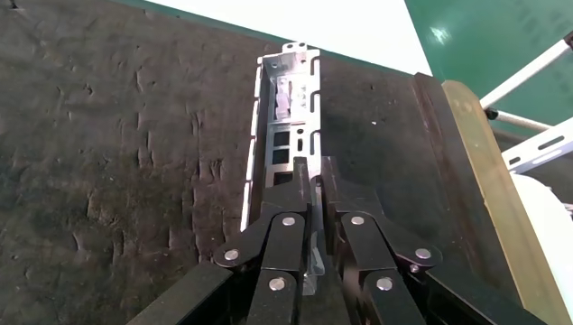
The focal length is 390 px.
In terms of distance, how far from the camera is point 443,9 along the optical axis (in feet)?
6.130

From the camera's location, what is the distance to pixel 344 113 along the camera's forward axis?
0.872ft

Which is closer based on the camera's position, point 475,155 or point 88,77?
point 88,77

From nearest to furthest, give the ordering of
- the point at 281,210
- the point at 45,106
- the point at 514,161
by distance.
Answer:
the point at 281,210, the point at 45,106, the point at 514,161

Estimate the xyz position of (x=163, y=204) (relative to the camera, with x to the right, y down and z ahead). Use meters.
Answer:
(-0.056, 0.019, 0.180)

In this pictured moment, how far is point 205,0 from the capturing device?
1.244 feet

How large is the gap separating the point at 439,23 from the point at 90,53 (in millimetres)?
1931

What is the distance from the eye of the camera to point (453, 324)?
0.303 ft

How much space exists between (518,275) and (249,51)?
22.7 cm

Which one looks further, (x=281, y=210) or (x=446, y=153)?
(x=446, y=153)

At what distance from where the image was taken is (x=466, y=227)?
253 mm

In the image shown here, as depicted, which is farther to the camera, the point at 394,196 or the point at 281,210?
the point at 394,196

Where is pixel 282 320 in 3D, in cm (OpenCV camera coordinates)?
(-0.1, 3.3, 8.3)

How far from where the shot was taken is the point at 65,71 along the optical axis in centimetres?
19.5

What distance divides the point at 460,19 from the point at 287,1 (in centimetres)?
170.4

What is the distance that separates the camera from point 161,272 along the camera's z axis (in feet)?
0.539

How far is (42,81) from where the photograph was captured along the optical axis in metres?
0.187

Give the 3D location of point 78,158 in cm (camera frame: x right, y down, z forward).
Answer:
(-9.2, -0.2, 17.5)

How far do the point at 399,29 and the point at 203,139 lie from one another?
465mm

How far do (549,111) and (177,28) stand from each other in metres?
1.871

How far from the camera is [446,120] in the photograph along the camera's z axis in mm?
300

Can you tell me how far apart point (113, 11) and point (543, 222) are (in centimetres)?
40.4

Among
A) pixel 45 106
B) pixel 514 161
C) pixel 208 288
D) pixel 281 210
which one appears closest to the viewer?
pixel 208 288
